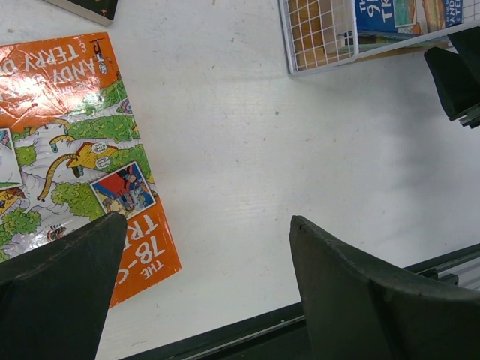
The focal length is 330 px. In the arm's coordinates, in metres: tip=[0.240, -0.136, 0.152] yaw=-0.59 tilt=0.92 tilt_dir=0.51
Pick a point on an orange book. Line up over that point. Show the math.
Orange book: pixel (19, 120)
Going straight down, the gripper lands at: (133, 192)
Error right in the picture ≈ -0.075 m
Error up in the picture ≈ 0.051 m
Picture right, in the arm's axes = (cos(yaw), sin(yaw)) = (cos(-0.59), sin(-0.59)) = (0.831, -0.556)
Picture up, in the arm's axes = (-sin(yaw), cos(yaw)) = (0.556, 0.831)
Move = error right × picture right + error up × picture up = -0.075 × (0.831, -0.556) + 0.051 × (0.556, 0.831) = (-0.034, 0.084) m
Goal = tip + move = (0.240, -0.136) + (-0.034, 0.084) = (0.206, -0.052) m
Distance to move = √((-0.034)² + 0.084²) = 0.091 m
Lined up to begin with (within 0.02 m)? 0.091 ≥ 0.02, so no
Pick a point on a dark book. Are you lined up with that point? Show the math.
Dark book: pixel (96, 14)
Going straight down, the gripper lands at: (133, 192)
Error right in the picture ≈ -0.024 m
Error up in the picture ≈ 0.131 m
Picture right, in the arm's axes = (cos(yaw), sin(yaw)) = (cos(-0.59), sin(-0.59)) = (0.831, -0.556)
Picture up, in the arm's axes = (-sin(yaw), cos(yaw)) = (0.556, 0.831)
Move = error right × picture right + error up × picture up = -0.024 × (0.831, -0.556) + 0.131 × (0.556, 0.831) = (0.053, 0.122) m
Goal = tip + move = (0.240, -0.136) + (0.053, 0.122) = (0.293, -0.014) m
Distance to move = √(0.053² + 0.122²) = 0.133 m
Lined up (within 0.02 m)? 0.133 ≥ 0.02, so no
